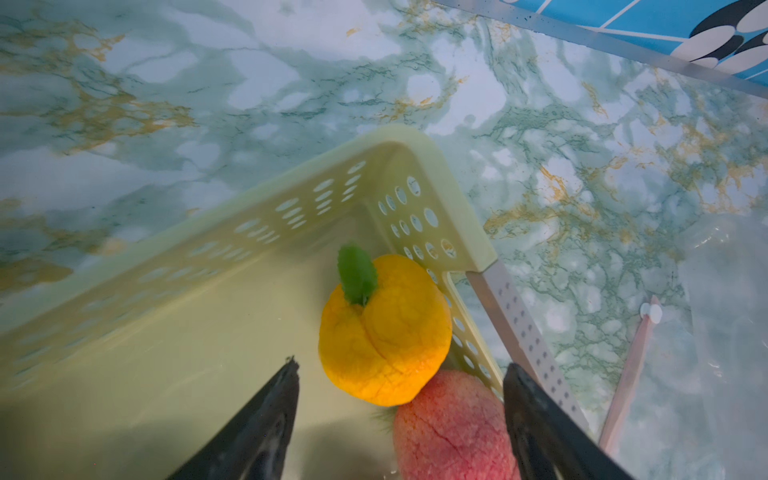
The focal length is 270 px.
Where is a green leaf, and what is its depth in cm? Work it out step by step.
Pixel: (358, 275)
Endpoints: (340, 278), (375, 270)
Size in pixels = √((375 − 340)² + (278 − 270)²) = 36 px
Real size ≈ 1.7 cm
Distance from the camera = focal length × real size ÷ size in pixels = 270 × 1.7 ÷ 36 = 12.8 cm
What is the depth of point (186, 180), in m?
0.152
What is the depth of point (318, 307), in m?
0.164
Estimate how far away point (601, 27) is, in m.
0.305
